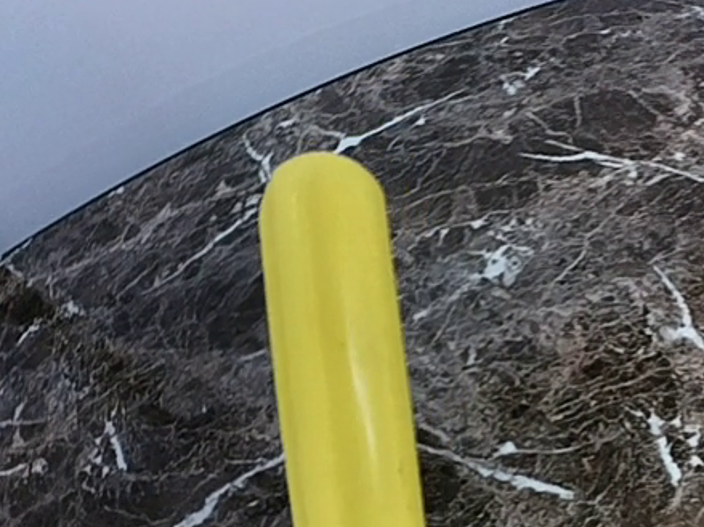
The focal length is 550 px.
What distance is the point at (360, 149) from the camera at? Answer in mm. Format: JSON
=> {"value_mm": 411}
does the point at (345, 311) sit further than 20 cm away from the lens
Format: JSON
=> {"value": false}
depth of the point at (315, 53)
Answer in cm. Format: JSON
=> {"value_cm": 47.6}
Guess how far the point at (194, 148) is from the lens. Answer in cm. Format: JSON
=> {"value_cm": 47.2}
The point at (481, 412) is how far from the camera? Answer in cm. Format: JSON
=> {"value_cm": 27.3}
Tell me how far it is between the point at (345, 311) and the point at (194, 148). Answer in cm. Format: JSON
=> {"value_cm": 43.9}
